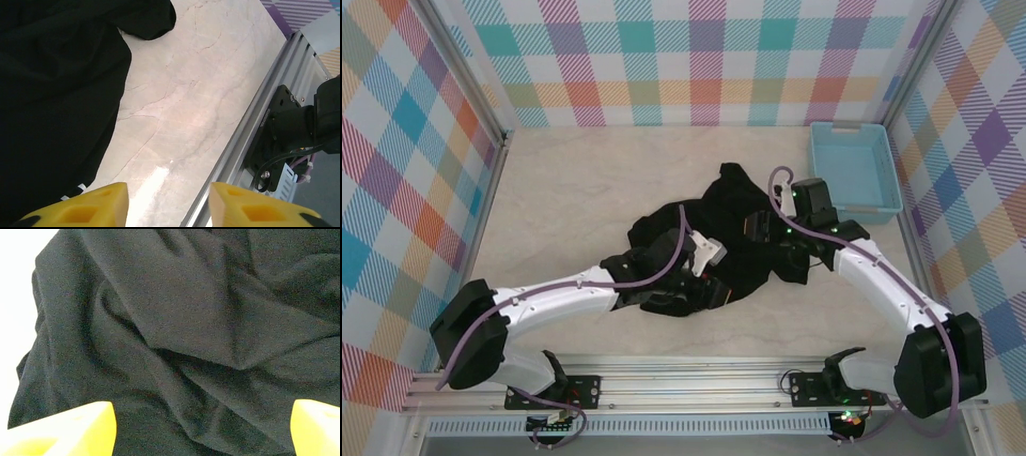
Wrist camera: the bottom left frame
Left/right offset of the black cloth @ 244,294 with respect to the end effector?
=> 3.3 centimeters right, more or less.
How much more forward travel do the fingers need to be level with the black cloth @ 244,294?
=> Looks like 13.0 centimeters.
